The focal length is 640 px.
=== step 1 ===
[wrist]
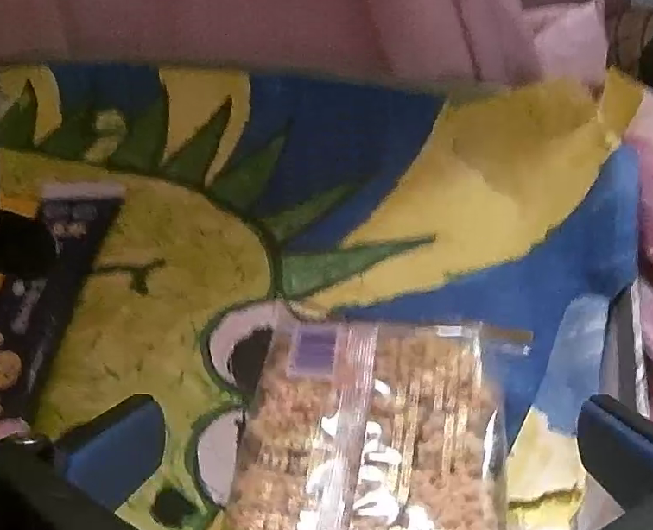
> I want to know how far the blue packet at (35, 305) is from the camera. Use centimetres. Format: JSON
{"result_cm": 23.9}
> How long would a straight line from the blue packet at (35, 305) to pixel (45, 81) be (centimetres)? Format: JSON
{"result_cm": 17.4}
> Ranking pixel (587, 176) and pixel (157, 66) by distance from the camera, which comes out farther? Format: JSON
{"result": "pixel (157, 66)"}
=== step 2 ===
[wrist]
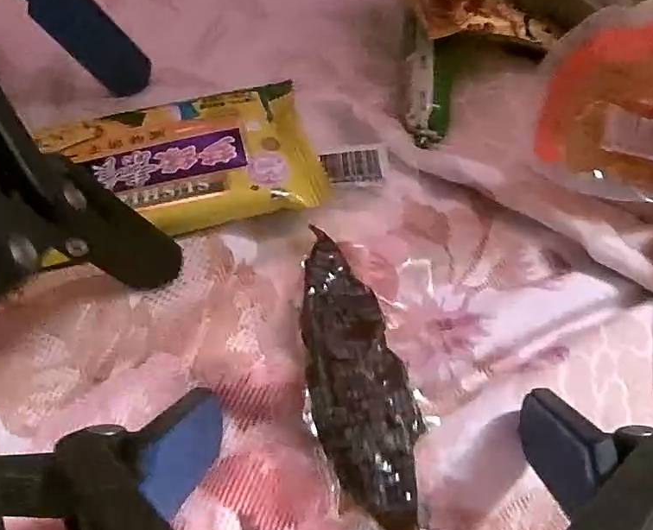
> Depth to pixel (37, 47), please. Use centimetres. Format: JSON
{"result_cm": 23.4}
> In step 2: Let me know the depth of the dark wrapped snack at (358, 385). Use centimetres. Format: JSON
{"result_cm": 14.5}
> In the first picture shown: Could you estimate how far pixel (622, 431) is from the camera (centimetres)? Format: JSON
{"result_cm": 10.6}
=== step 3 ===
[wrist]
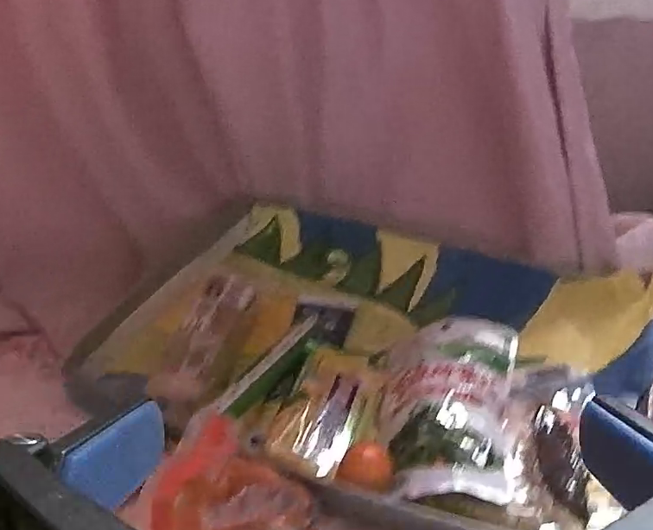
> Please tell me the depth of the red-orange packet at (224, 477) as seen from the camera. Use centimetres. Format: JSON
{"result_cm": 27.2}
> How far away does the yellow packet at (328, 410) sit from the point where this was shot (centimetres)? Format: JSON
{"result_cm": 37.8}
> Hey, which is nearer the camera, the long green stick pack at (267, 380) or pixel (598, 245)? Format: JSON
{"result": "long green stick pack at (267, 380)"}
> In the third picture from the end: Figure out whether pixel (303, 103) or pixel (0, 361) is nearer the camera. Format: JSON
{"result": "pixel (0, 361)"}
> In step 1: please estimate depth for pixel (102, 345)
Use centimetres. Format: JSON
{"result_cm": 23.3}
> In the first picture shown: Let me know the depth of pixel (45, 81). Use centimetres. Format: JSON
{"result_cm": 34.9}
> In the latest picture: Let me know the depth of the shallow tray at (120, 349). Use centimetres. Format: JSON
{"result_cm": 44.1}
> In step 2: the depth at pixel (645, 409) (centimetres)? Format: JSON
{"result_cm": 16.4}
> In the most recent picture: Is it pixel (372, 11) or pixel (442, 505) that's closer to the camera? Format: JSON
{"result": "pixel (442, 505)"}
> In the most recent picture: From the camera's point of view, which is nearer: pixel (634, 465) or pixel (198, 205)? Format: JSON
{"result": "pixel (634, 465)"}
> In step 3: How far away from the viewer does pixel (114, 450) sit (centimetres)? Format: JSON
{"result_cm": 10.3}
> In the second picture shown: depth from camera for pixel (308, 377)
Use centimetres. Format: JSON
{"result_cm": 15.3}
